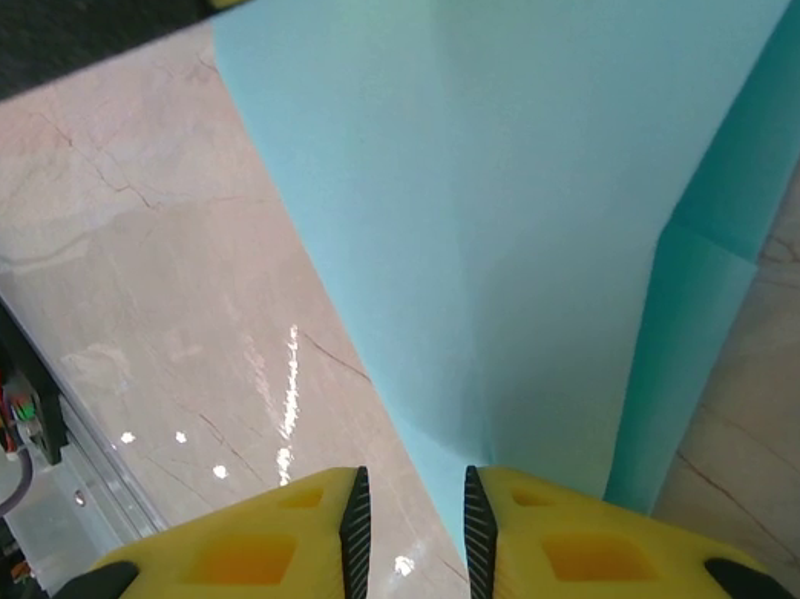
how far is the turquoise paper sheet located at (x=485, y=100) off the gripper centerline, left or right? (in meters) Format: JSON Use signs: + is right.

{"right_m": 0.008}

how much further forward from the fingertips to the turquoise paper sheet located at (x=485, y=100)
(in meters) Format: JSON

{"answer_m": 0.011}

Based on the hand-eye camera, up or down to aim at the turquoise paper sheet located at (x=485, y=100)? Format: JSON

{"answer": "up"}

